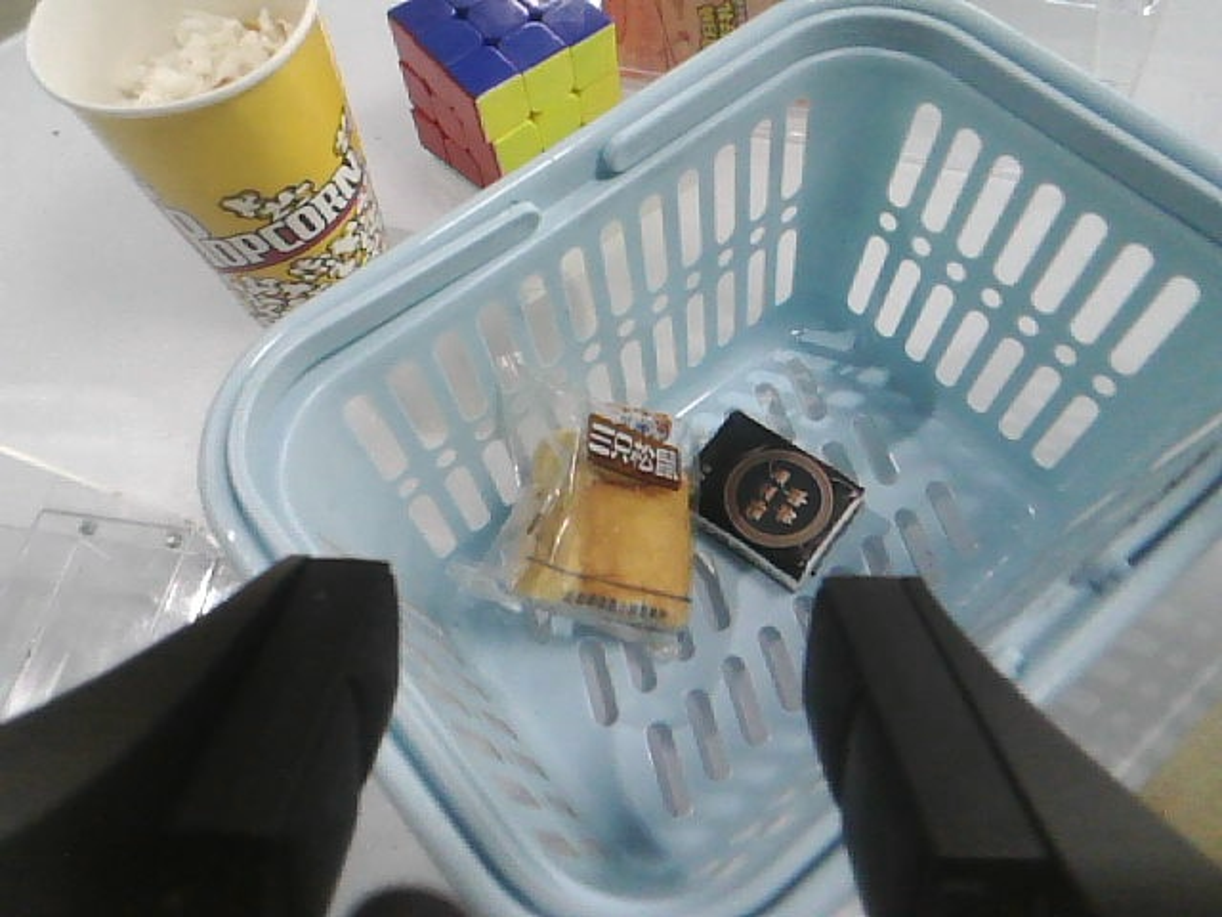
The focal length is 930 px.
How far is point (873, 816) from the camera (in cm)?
8.6
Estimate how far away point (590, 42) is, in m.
0.495
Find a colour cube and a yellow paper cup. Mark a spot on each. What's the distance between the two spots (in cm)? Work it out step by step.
Colour cube: at (503, 75), depth ≈ 47.8 cm
Yellow paper cup: at (252, 163), depth ≈ 40.0 cm
Difference in the image plane ≈ 11.7 cm
Depth difference = 47.8 - 40.0 = 7.8 cm
Distance = sqrt(difference in the image plane^2 + depth difference^2) = sqrt(11.7^2 + 7.8^2) = 14.1 cm
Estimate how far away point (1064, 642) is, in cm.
23.6
